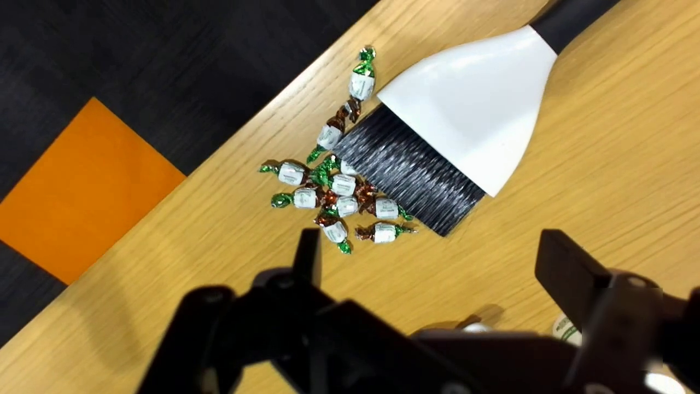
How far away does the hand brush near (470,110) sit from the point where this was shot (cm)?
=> 34.5 centimeters from the camera.
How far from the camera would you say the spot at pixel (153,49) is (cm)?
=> I'd say 106.3 centimeters.
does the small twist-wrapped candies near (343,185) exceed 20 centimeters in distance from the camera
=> yes
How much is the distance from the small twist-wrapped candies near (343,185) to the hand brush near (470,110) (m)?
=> About 0.133 meters, straight-line.
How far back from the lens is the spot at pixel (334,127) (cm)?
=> Depth: 36.0 centimeters.
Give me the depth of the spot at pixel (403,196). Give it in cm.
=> The spot at pixel (403,196) sits about 37.8 centimeters away.
